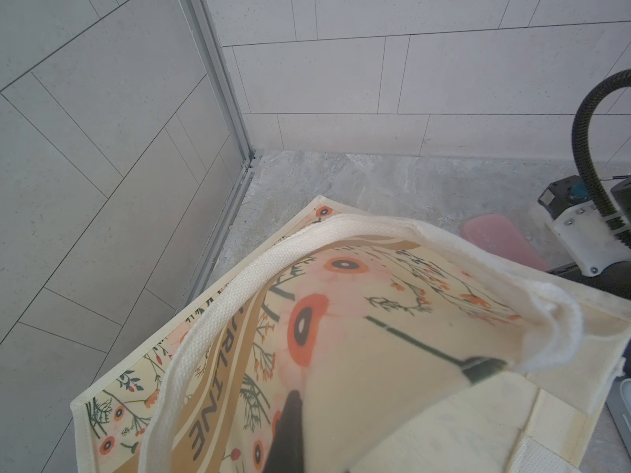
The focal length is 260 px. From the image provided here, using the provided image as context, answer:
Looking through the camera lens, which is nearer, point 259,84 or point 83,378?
point 83,378

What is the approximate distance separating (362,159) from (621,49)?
1.262 ft

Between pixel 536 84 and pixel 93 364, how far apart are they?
762 mm

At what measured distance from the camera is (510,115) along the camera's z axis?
1.599 feet

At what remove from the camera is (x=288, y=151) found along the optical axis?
2.001ft

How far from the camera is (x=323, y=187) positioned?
0.535 metres

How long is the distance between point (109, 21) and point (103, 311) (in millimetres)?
341

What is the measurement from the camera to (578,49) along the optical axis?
1.343 ft

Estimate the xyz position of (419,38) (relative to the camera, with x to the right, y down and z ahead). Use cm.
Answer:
(16.3, -29.1, 43.4)

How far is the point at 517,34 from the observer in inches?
16.13

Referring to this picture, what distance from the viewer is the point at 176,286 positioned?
46.1 centimetres

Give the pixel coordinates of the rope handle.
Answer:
(200, 340)

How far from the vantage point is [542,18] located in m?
0.393

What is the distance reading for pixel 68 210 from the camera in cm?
29.1

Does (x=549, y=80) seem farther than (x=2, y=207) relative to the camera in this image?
Yes

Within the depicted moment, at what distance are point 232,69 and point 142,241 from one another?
1.166 ft

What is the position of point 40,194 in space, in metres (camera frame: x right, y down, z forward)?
(-0.287, -0.041, 0.266)

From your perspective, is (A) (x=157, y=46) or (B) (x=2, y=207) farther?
(A) (x=157, y=46)
